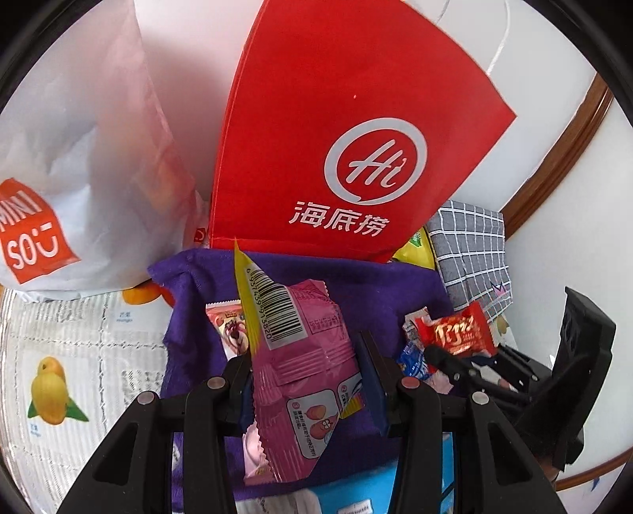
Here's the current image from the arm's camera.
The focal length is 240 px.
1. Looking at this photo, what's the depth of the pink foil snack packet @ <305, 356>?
I'd estimate 9.0 centimeters.
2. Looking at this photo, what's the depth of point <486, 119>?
I'd estimate 13.1 centimeters.
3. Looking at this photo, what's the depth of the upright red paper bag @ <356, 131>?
I'd estimate 13.6 centimeters.
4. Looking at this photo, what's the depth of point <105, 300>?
I'd estimate 16.8 centimeters.
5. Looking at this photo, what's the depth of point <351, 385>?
I'd estimate 9.4 centimeters.
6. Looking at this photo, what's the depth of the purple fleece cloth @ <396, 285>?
I'd estimate 30.9 centimeters.
